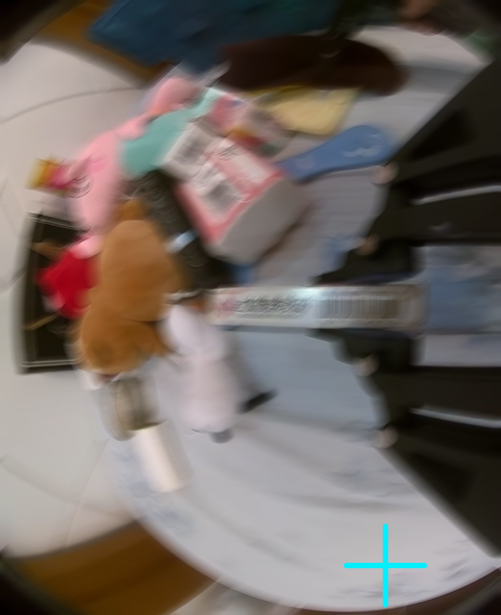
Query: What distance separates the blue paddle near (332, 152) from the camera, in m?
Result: 0.182 m, roughly.
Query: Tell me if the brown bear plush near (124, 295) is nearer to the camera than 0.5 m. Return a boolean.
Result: true
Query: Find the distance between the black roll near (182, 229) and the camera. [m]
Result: 0.184 m or so.
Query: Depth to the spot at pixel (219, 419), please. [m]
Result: The depth is 0.178 m.
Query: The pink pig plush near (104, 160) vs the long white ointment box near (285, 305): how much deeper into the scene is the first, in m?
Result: Around 0.076 m deeper.
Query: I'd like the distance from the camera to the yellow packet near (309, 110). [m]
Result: Close to 0.190 m.
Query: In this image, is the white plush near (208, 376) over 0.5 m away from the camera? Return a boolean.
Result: false
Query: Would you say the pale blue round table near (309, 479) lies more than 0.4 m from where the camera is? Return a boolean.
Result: false
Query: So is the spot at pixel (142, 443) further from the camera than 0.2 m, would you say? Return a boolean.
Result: true
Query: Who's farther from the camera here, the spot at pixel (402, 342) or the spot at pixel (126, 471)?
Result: The spot at pixel (126, 471) is the farther one.
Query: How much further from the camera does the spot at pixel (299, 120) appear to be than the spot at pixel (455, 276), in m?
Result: 0.056 m more distance.
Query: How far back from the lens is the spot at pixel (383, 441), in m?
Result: 0.061 m from the camera.
